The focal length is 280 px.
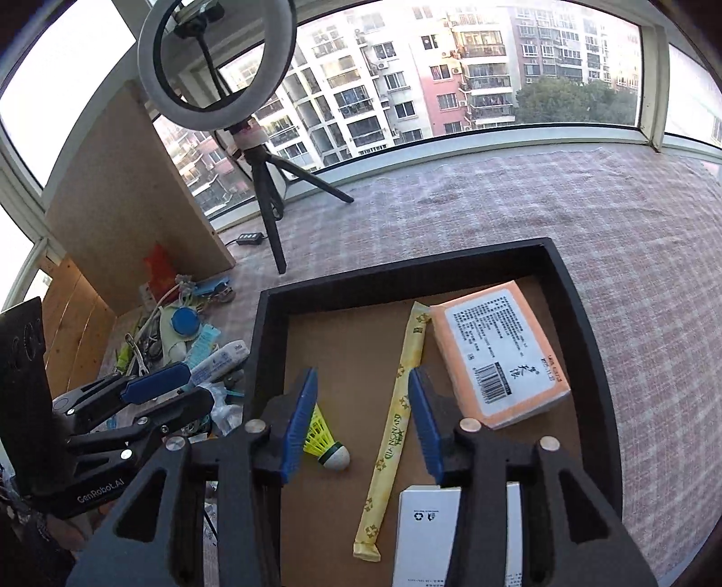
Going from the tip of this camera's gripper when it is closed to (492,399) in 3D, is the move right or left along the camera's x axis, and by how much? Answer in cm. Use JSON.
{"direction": "right", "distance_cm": 9.2}

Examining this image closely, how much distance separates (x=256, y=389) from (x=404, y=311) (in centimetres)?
17.2

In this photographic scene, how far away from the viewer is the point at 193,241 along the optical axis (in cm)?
42.1

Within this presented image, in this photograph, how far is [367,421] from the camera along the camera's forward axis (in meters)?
0.246

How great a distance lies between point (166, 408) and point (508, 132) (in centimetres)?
60.0

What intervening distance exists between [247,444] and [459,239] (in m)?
0.325

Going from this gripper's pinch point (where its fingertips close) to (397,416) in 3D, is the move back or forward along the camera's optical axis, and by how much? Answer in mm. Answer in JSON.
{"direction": "forward", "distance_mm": 96}

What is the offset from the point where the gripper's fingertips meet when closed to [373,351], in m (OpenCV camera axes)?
(0.010, 0.016, 0.153)

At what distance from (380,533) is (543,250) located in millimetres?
307

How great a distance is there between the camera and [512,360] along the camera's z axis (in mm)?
184

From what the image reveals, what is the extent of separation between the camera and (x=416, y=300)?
296mm

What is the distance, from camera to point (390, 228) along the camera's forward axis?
14.86 inches

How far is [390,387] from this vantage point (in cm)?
25.7

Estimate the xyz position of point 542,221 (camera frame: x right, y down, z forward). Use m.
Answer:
(0.236, -0.103, 0.297)

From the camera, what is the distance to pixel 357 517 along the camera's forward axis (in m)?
0.195

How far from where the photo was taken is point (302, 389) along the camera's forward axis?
0.100 meters

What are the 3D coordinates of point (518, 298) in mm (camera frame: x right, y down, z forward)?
(133, -1, 210)

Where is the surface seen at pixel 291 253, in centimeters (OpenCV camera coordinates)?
(-11.3, -7.2, 42.4)

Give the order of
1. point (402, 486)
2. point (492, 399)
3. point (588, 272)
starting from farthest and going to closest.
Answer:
point (588, 272) > point (402, 486) > point (492, 399)

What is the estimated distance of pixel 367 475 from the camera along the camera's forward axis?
8.51 inches

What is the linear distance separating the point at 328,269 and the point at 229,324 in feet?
0.580

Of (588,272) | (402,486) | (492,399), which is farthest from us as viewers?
(588,272)

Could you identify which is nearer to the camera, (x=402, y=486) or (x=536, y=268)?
(x=402, y=486)

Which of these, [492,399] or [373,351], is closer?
[492,399]

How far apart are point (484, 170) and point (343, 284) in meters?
0.310

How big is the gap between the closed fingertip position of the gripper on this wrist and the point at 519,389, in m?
0.123

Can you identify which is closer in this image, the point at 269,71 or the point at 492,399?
the point at 492,399
